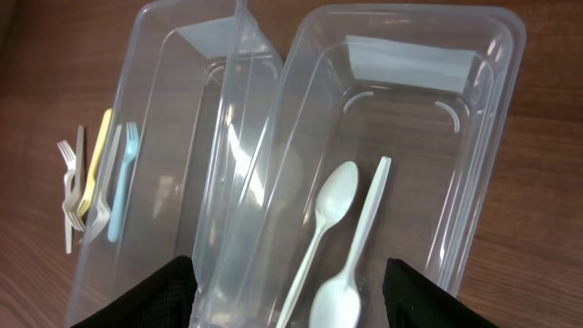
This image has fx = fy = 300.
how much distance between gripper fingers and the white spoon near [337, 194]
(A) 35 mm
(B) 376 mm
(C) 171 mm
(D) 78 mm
(C) 171 mm
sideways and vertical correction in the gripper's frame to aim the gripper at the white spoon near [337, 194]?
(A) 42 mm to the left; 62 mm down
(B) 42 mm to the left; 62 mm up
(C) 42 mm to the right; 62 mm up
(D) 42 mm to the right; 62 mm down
(D) 42 mm to the right; 62 mm down
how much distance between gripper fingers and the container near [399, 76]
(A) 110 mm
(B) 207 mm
(B) 207 mm
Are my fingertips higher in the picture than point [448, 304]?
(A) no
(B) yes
(B) yes
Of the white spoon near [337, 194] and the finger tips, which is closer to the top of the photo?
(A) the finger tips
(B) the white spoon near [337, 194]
(B) the white spoon near [337, 194]
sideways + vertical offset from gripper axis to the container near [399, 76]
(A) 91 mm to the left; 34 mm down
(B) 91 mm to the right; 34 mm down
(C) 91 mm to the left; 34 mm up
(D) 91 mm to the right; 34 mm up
(D) 91 mm to the right; 34 mm up
